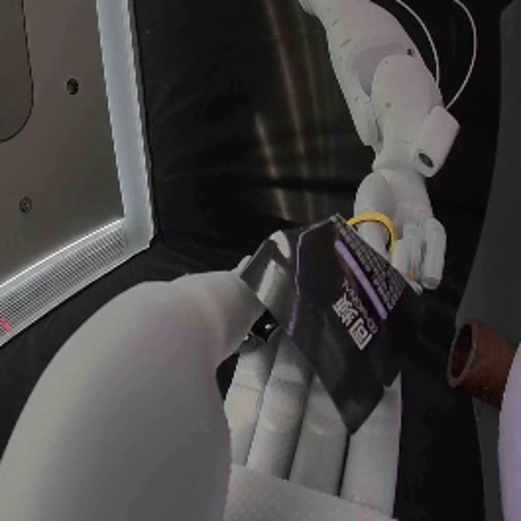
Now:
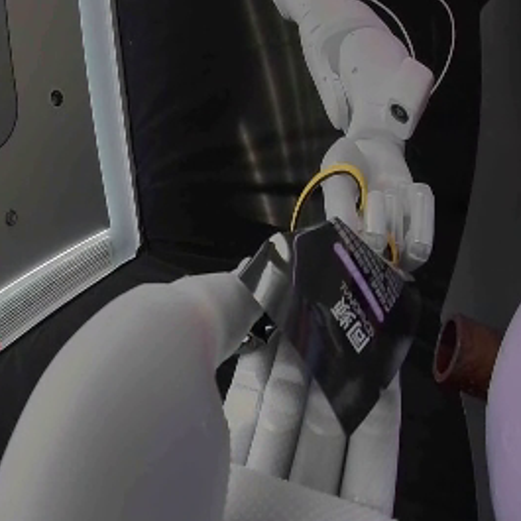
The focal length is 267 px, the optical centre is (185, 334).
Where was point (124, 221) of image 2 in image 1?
[138, 211]
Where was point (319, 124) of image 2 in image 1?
[336, 121]
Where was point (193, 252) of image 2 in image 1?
[207, 245]
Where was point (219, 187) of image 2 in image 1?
[234, 180]
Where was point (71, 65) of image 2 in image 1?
[87, 55]
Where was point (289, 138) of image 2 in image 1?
[306, 133]
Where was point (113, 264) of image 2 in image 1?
[125, 254]
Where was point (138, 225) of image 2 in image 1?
[152, 215]
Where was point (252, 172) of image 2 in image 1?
[267, 166]
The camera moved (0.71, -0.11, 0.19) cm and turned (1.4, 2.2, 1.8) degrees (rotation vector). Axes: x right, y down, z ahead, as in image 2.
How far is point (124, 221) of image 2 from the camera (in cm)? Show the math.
Match in image 1: (138, 211)
Lens distortion: too large to triangulate
Depth ≈ 164.5 cm
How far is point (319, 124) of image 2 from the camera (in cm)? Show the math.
Match in image 1: (336, 121)
Lens distortion: too large to triangulate
Depth ≈ 93.2 cm
